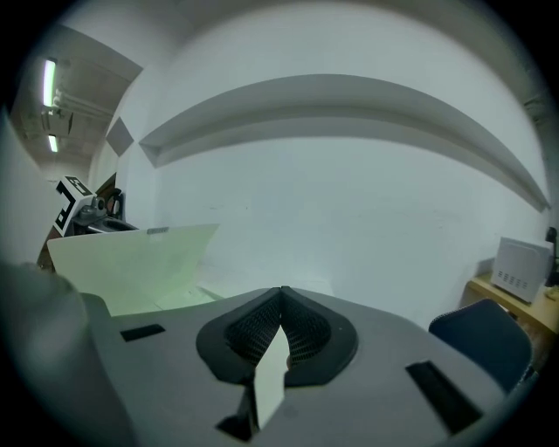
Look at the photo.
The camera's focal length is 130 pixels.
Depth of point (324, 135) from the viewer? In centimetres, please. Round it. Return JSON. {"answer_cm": 43}
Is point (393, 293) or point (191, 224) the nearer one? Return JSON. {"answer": "point (393, 293)"}
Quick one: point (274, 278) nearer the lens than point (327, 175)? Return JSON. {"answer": false}
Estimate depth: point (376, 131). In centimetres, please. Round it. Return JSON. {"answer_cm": 38}
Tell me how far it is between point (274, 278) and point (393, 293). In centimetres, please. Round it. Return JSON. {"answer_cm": 52}
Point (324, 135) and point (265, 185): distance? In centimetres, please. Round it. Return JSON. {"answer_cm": 30}
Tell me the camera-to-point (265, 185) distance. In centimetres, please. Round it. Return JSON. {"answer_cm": 50}
